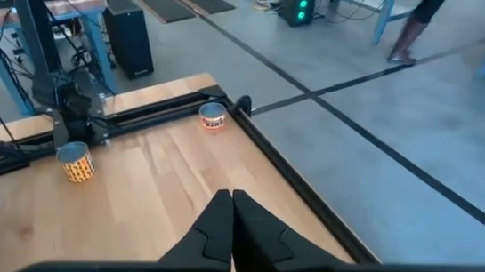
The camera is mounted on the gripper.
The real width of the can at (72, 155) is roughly 5.6 cm.
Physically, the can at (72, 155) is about 8.6 cm in length.
